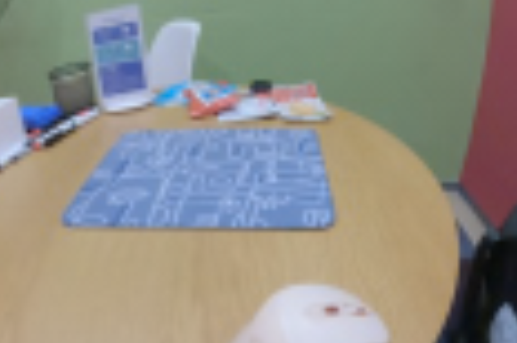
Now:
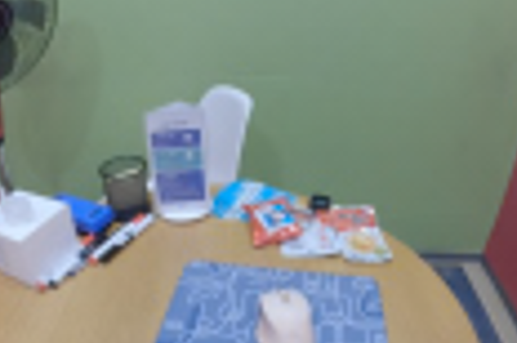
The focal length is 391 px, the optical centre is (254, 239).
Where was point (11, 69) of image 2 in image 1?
out of view
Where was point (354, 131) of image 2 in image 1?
[311, 59]
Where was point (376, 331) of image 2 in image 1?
[312, 163]
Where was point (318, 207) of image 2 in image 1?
[260, 89]
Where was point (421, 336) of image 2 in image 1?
[364, 168]
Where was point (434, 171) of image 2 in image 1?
[397, 95]
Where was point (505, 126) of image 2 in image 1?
[466, 48]
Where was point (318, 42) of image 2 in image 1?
out of view
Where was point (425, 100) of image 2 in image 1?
[379, 24]
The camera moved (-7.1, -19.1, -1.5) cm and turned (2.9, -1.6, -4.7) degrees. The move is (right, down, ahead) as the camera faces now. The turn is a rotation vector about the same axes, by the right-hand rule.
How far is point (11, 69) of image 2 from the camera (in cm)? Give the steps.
Match in image 1: out of view, so can't triangulate
Estimated depth ≈ 88.9 cm
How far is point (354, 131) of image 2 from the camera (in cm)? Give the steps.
Match in image 1: (311, 59)
Lens distortion: too large to triangulate
Estimated depth ≈ 143.8 cm
